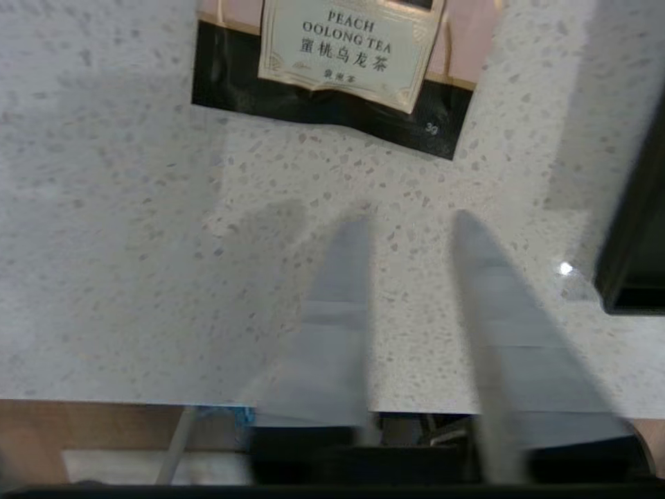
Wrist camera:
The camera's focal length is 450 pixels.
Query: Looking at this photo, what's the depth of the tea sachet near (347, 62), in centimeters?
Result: 14.9 cm
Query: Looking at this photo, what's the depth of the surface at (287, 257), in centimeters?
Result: 18.8 cm
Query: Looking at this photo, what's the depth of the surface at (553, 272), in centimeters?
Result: 19.2 cm
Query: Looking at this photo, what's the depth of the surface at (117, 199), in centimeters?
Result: 17.7 cm
